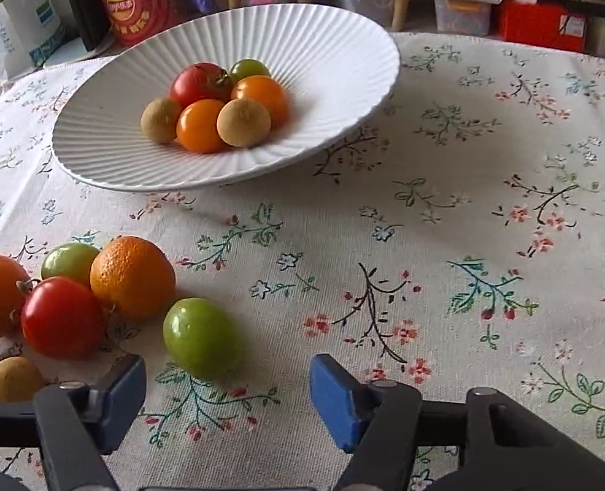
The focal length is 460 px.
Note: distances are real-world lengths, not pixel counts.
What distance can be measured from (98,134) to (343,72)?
0.148 meters

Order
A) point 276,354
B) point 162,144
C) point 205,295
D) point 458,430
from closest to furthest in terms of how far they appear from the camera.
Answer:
point 458,430
point 276,354
point 205,295
point 162,144

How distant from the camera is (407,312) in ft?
0.588

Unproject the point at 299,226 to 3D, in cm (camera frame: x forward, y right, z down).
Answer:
(21.1, -0.2, -0.9)

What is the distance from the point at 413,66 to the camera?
300 mm

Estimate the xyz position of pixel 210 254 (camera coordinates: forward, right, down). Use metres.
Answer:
(0.207, -0.042, 0.004)

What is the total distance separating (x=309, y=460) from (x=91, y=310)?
104 millimetres

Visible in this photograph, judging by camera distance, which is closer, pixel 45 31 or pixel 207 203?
pixel 207 203

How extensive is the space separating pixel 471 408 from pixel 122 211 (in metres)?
0.206

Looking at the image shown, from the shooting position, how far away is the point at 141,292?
17.1 cm

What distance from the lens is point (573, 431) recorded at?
0.135m

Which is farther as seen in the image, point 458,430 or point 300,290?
point 300,290

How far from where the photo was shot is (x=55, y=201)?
256mm

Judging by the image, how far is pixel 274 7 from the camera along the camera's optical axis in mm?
301

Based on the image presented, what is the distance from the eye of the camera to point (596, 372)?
0.147 m

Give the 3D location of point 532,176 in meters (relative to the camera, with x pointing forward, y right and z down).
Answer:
(0.222, 0.125, -0.037)

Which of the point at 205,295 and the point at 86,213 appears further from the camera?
the point at 86,213

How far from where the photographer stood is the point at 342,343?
0.565ft

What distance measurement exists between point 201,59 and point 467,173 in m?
0.198

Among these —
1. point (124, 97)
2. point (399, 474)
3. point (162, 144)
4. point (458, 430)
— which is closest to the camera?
point (399, 474)

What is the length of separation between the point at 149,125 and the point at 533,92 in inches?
9.90

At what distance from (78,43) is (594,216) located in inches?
62.64

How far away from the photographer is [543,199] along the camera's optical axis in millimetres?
208
